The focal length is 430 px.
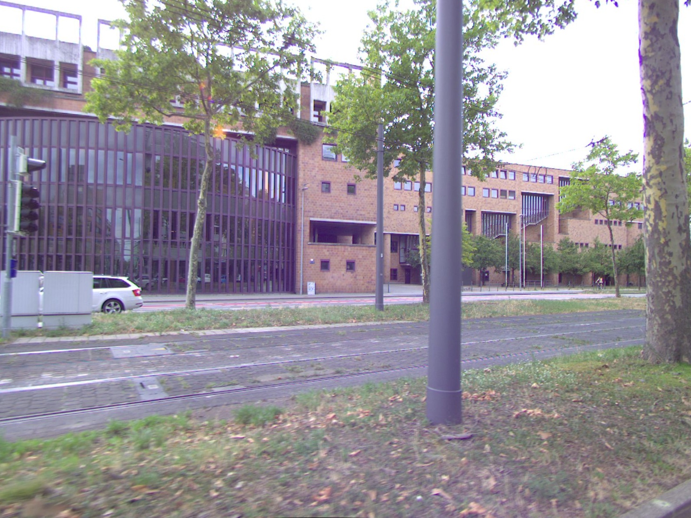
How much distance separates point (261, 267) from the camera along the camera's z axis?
34.1 meters

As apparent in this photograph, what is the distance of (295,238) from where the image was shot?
36383mm

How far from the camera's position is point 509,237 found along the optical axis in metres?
60.9

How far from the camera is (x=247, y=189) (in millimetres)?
33160

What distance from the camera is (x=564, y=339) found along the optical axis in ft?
34.7

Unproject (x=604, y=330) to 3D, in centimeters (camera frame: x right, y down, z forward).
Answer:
(730, 194, 1241)

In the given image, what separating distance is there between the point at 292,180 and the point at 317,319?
25250 millimetres

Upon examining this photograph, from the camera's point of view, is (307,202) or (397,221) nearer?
(307,202)

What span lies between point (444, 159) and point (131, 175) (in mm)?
29693

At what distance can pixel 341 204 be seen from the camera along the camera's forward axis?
3782 cm

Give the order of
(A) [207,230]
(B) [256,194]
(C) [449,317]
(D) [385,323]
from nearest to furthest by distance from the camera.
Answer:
(C) [449,317], (D) [385,323], (A) [207,230], (B) [256,194]

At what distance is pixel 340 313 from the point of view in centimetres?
1451

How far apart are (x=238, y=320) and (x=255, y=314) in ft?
2.73

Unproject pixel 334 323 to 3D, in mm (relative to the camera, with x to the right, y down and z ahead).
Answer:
(-361, 1881, 12842)

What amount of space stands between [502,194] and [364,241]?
151ft

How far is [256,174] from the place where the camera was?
1329 inches

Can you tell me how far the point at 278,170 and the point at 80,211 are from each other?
1505 centimetres

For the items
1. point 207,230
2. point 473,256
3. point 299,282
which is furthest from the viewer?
point 473,256

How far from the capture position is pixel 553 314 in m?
16.9

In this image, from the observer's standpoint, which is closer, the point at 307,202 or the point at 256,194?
the point at 256,194

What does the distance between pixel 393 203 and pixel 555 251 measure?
2558 cm

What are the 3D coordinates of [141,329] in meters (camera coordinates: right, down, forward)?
(-5.22, 1.74, 10.58)

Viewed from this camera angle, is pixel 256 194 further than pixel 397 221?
No
